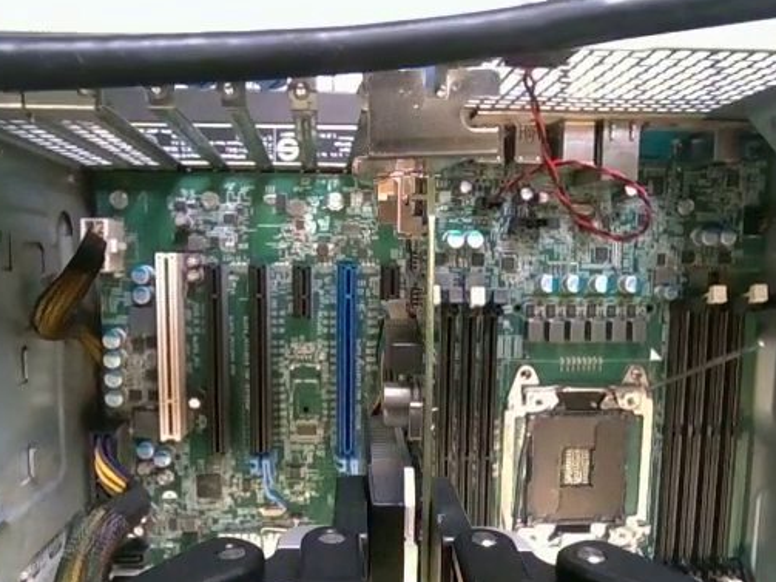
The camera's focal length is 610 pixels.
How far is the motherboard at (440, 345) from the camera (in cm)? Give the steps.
Real span ≈ 31.1 cm
Edges: (106, 347), (743, 345)
Span in the image = √((743 − 106)² + (347 − 345)²) = 637 px
Depth = focal length × real span ÷ span in the image = 610 × 31.1 ÷ 637 = 29.8 cm
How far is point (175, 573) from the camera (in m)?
0.10
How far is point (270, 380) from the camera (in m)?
0.29
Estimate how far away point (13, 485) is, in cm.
22.3
